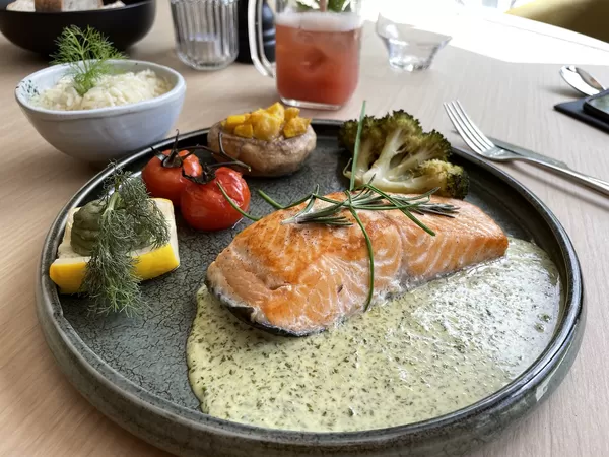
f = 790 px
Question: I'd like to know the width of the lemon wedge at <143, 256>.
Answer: 6.7 cm

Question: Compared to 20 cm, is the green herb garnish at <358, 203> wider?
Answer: Nope

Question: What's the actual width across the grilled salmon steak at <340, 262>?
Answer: 6.3 cm

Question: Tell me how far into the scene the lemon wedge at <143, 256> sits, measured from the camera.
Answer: 40.7 cm

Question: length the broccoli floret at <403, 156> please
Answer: 8.9 cm

